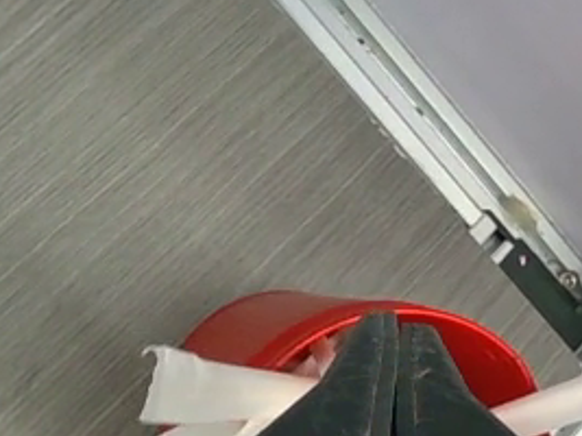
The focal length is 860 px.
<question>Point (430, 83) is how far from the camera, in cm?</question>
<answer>46.2 cm.</answer>
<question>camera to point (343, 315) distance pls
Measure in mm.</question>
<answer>245 mm.</answer>
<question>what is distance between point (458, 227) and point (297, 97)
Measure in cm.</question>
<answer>9.9 cm.</answer>
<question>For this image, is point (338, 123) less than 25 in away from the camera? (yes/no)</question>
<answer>Yes.</answer>
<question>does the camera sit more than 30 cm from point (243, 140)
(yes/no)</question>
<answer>Yes.</answer>
